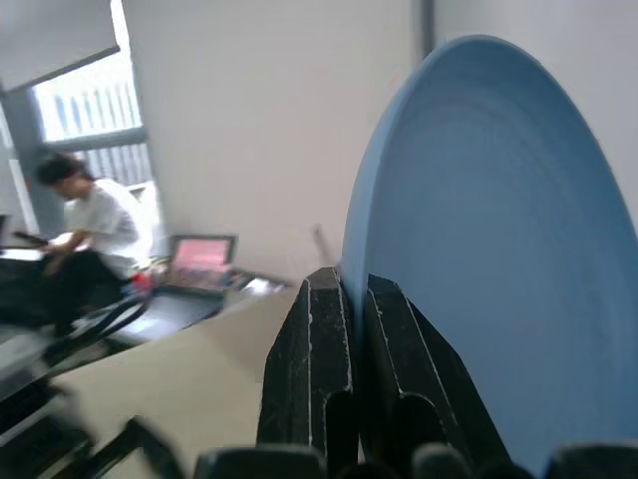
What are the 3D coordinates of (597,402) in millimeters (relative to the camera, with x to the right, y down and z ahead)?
(121, 70, 168)

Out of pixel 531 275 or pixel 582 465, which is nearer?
pixel 582 465

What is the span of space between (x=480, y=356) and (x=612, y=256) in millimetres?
106

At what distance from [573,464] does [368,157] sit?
2.75 inches

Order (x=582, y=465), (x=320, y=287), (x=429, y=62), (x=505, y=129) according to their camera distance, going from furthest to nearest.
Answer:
(x=505, y=129), (x=429, y=62), (x=320, y=287), (x=582, y=465)

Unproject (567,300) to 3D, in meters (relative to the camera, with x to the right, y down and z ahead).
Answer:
(0.116, 0.028, 0.180)

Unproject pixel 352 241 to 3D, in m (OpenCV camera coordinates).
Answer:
(0.008, 0.000, 0.085)

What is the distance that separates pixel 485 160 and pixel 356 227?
0.323 ft

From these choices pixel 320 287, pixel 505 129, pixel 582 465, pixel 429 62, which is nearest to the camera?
pixel 582 465

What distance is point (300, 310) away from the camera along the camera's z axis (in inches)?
2.95

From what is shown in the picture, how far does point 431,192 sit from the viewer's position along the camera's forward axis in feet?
0.454

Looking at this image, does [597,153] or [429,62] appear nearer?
[429,62]

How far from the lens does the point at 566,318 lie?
0.582ft

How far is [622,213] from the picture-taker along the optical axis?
0.637 feet

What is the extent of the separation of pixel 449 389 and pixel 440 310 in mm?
74

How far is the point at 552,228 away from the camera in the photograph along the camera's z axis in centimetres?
18.1

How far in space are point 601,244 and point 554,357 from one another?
0.067m

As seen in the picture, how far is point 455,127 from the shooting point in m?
0.145

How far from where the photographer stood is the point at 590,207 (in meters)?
0.191

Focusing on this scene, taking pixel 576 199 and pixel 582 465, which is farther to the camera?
pixel 576 199

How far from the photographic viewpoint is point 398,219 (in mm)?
126

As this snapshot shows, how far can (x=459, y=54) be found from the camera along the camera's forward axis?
0.134 metres

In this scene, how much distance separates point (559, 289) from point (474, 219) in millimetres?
65
